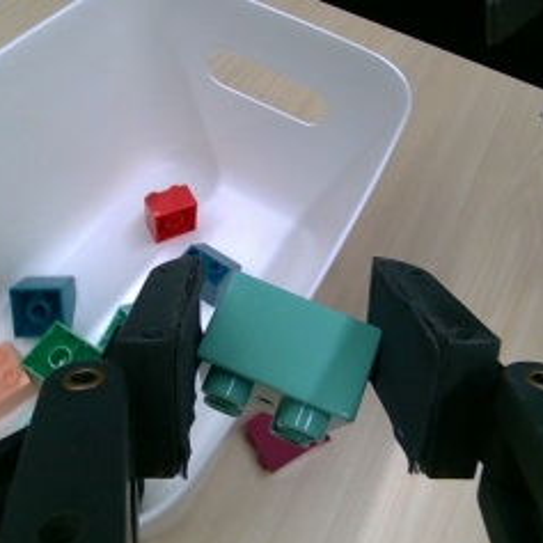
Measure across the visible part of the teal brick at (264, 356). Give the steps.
True span ≈ 2.9 cm
Edge pixels: (207, 333), (360, 396)
Span in the image = √((360 - 207)² + (396 - 333)²) = 165 px
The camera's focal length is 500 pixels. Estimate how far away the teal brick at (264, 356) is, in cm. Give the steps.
Depth = focal length · true span / span in the image = 500 · 2.9 / 165 = 8.8 cm
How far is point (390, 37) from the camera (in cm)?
51.8
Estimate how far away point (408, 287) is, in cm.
8.2
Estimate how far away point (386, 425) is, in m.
0.309
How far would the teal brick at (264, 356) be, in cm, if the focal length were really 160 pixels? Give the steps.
Depth = focal length · true span / span in the image = 160 · 2.9 / 165 = 2.8 cm
